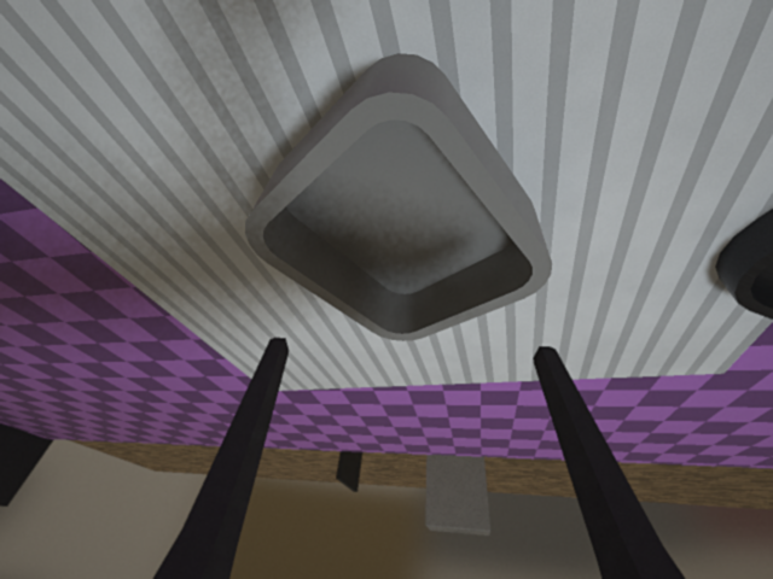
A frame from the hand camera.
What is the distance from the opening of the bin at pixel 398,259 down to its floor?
~3.3 cm

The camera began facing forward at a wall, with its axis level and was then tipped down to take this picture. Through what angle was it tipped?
~40°

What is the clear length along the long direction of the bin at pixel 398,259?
~10.8 cm

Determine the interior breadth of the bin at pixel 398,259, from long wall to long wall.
~9.6 cm

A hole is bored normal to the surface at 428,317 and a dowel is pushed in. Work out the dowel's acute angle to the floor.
~0°

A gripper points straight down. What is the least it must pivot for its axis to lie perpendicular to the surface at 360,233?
~0°

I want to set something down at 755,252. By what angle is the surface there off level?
~89°

